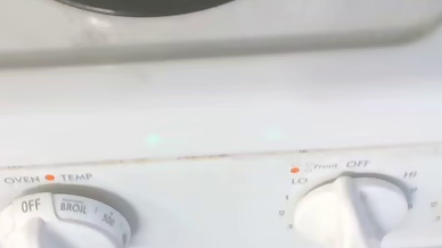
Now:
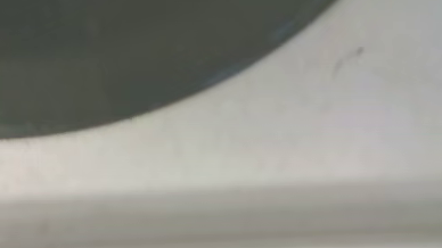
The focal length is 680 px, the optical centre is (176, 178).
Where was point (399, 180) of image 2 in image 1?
[339, 33]
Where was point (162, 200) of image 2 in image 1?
[230, 43]
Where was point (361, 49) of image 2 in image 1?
out of view
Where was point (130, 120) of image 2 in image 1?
[215, 8]
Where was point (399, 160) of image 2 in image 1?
[339, 24]
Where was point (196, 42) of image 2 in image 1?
out of view
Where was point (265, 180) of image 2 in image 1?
[278, 34]
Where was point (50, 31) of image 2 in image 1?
out of view
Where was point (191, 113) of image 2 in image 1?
[243, 4]
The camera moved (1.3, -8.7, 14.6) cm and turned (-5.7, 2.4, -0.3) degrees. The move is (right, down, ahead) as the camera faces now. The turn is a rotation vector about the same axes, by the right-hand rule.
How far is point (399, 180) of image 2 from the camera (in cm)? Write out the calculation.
Match in image 1: (339, 33)
Lens distortion: small
With the camera's turn undone = (339, 33) rotated by (5.7, -2.4, 0.3) degrees = (314, -37)
Shift in y = -37 − 180 = -217 px
Pixels from centre = -37 − 178 = -215 px
Depth = (focal length × move down − pixels from centre × move ahead) ÷ shift = (680 × (-8.7) − (-215) × 14.6) ÷ (-217) = (-5916 − (-3139)) ÷ (-217) = -2777 ÷ (-217) = 12.8 cm
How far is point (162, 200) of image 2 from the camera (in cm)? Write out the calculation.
Match in image 1: (230, 43)
Lens distortion: small
With the camera's turn undone = (230, 43) rotated by (5.7, -2.4, 0.3) degrees = (203, -28)
Shift in y = -28 − 200 = -228 px
Pixels from centre = -28 − 178 = -206 px
Depth = (focal length × move down − pixels from centre × move ahead) ÷ shift = (680 × (-8.7) − (-206) × 14.6) ÷ (-228) = (-5916 − (-3007.6)) ÷ (-228) = -2908.4 ÷ (-228) = 12.8 cm
